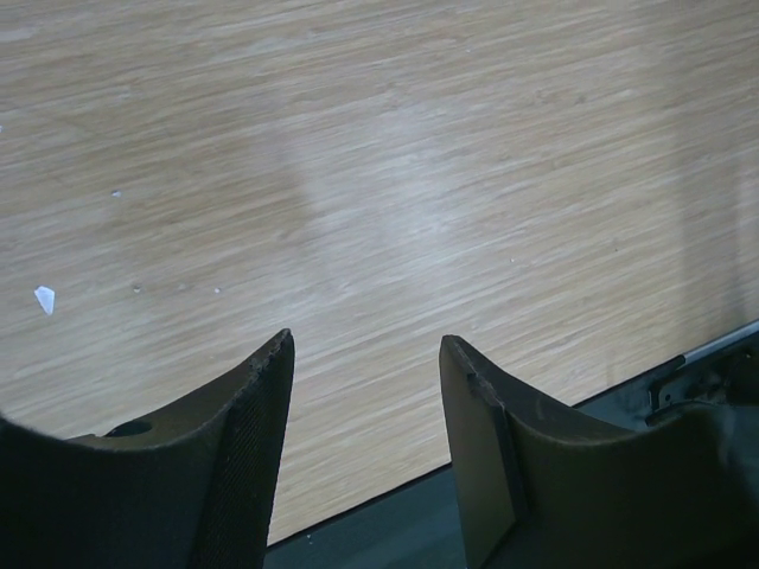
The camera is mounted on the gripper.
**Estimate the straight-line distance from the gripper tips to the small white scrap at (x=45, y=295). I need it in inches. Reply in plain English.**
About 8.4 inches.

